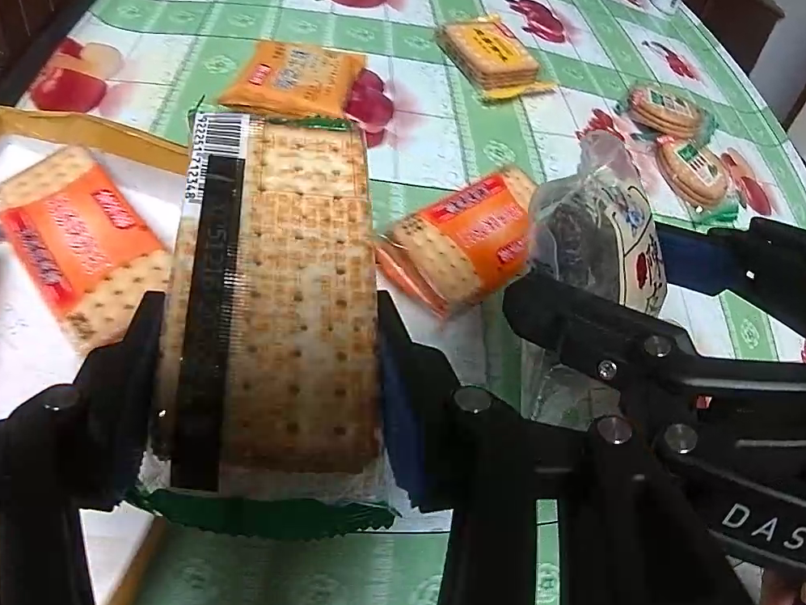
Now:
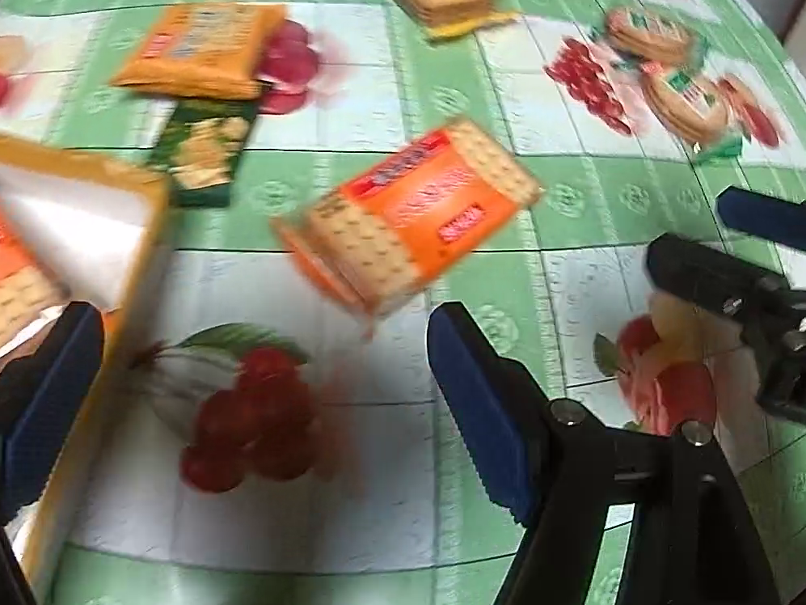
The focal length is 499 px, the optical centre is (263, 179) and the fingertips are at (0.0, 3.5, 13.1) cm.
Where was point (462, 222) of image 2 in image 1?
[515, 248]
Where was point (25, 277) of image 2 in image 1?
[157, 259]
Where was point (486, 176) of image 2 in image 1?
[530, 215]
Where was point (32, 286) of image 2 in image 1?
[164, 268]
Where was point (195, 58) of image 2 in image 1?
[294, 90]
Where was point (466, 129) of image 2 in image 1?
[517, 176]
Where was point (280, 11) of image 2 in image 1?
[360, 60]
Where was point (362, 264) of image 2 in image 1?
[438, 273]
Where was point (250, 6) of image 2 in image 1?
[333, 51]
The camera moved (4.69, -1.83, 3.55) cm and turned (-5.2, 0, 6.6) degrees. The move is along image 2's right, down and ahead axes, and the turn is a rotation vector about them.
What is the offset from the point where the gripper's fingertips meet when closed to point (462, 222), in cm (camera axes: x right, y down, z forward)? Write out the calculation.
In image 1: (515, 248)
Lens distortion: too large to triangulate
Depth ≈ 19.4 cm
Right of the camera ≈ 8.2 cm
Down from the camera ≈ 1.8 cm
Offset = (right, down, depth) - fingertips = (8.2, 1.8, 19.4) - (0.0, 3.5, 13.1) = (8.2, -1.7, 6.3) cm
If I closed now, would that point be between the fingertips? no
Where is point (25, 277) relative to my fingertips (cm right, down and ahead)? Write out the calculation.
In image 1: (157, 259)
Lens distortion: too large to triangulate
Depth ≈ 16.1 cm
Right of the camera ≈ -8.5 cm
Down from the camera ≈ 3.5 cm
Offset = (right, down, depth) - fingertips = (-8.5, 3.5, 16.1) - (0.0, 3.5, 13.1) = (-8.5, 0.0, 3.0) cm
If I closed now, would that point be between the fingertips? no
